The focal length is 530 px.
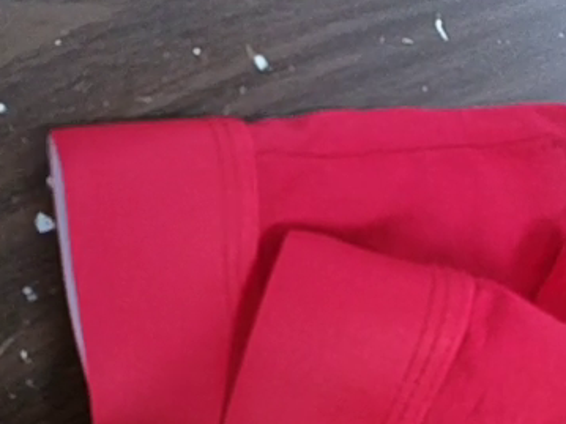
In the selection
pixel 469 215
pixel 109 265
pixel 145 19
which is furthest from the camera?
pixel 469 215

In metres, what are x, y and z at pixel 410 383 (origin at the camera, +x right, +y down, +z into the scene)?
(0.022, 0.029, 0.084)

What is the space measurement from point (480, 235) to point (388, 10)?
0.063 metres

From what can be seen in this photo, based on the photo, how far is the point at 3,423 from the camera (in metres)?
0.073

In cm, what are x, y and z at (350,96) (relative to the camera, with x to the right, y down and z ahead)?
(1.5, -2.7, 12.0)

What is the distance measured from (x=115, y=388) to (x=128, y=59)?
60mm

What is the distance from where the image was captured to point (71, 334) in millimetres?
82

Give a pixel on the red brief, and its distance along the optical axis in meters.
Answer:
(418, 366), 0.085 meters

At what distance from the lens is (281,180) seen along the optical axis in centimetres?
10.1

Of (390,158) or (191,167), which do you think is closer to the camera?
(191,167)

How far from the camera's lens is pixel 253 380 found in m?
0.082

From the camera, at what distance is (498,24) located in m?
0.157

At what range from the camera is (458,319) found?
0.283 feet

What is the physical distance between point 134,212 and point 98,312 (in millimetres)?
17

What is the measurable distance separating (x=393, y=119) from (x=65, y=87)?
73 mm

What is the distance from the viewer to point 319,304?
0.086m

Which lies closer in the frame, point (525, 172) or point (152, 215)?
point (152, 215)

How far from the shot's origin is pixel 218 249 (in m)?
0.087
